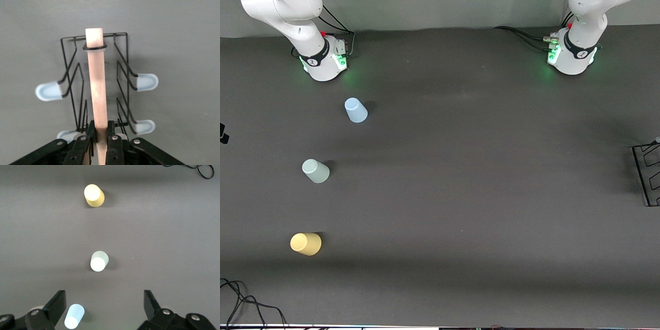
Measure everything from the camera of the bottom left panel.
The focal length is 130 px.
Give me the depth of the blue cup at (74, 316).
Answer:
I'd say 551mm.
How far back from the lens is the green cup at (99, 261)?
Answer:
The depth is 505mm.
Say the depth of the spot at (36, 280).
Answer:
Approximately 609mm.
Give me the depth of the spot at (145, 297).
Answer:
Approximately 138mm.
